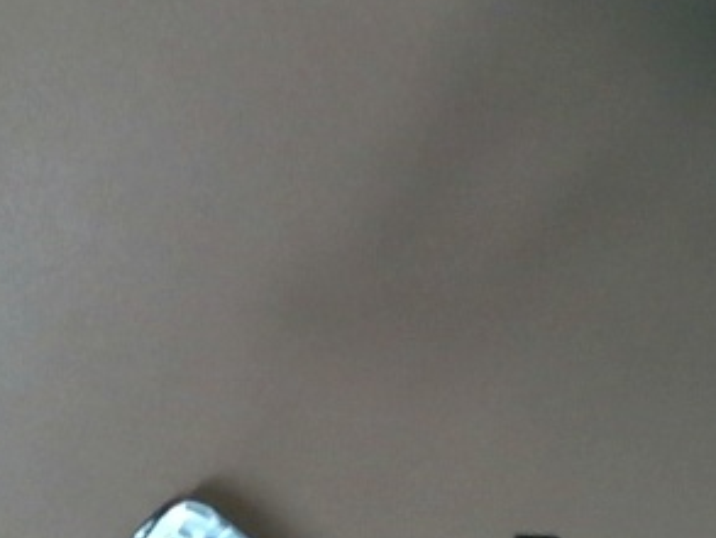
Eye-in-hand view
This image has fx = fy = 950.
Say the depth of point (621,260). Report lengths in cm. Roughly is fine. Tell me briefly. 29cm or so.
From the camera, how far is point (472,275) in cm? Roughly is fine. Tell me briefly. About 29cm.
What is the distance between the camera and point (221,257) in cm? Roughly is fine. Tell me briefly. It's roughly 29cm from the lens.
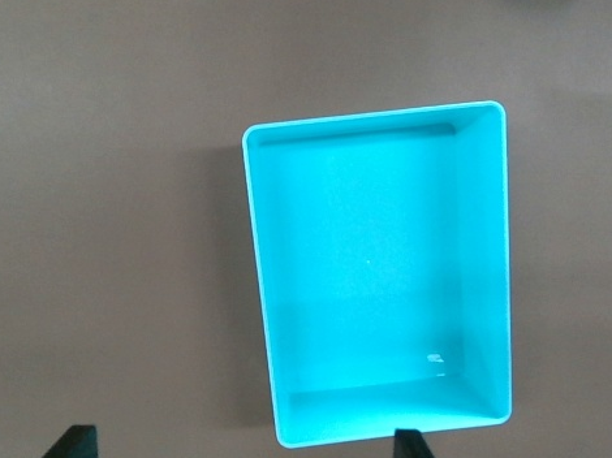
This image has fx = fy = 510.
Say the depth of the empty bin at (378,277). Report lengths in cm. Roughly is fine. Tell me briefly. 59cm or so.
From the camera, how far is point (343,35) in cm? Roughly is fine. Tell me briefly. About 55cm.
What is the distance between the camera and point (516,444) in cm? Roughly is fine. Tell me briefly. It's roughly 63cm from the lens.
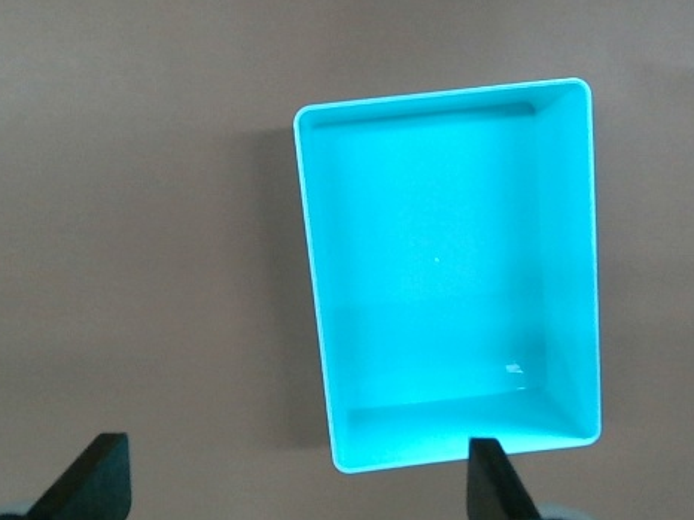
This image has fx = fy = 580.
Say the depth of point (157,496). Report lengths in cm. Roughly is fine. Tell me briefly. 62cm or so.
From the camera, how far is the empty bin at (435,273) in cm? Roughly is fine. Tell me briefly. About 59cm.
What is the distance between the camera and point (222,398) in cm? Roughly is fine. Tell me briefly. It's roughly 61cm from the lens.
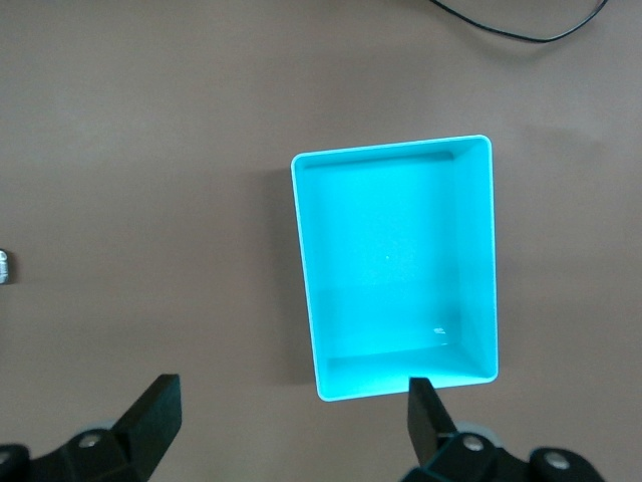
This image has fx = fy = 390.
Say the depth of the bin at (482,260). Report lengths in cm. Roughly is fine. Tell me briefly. 52cm or so.
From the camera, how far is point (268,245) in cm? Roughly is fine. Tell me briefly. About 58cm.
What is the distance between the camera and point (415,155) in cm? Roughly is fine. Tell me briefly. It's roughly 56cm from the lens.
